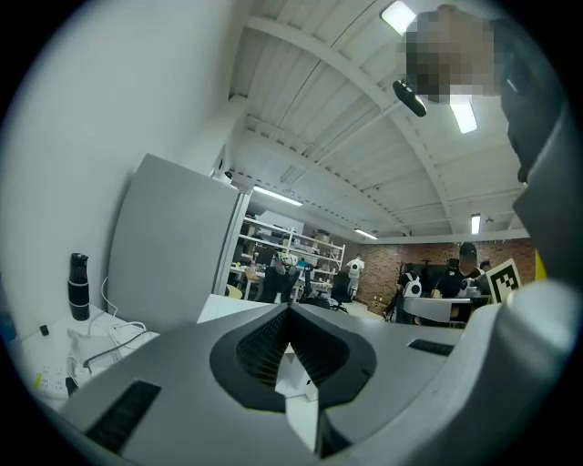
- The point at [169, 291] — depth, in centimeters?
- 45.4cm
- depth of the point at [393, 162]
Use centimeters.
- 169.6cm
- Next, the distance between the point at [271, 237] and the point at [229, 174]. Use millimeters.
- 3490mm
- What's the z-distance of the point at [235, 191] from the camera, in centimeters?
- 63.5cm
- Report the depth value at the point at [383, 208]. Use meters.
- 3.106m
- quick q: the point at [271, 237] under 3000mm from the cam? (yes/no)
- no
